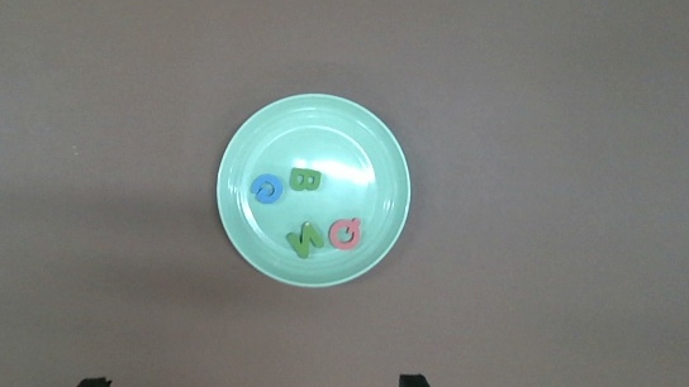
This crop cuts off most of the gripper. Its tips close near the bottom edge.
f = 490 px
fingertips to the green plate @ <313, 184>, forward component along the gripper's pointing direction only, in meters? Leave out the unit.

0.361

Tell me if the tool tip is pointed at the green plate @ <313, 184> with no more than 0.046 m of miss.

no

